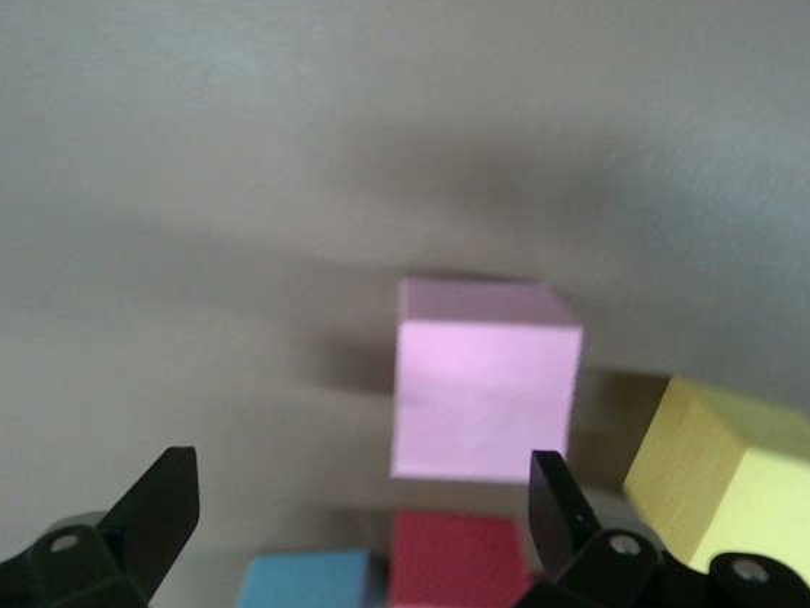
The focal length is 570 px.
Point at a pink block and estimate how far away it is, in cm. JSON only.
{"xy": [489, 349], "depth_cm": 19.3}
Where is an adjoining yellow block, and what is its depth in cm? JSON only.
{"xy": [740, 473], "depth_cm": 20.4}
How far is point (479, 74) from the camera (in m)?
0.225
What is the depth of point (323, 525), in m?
0.282
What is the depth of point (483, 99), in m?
0.227
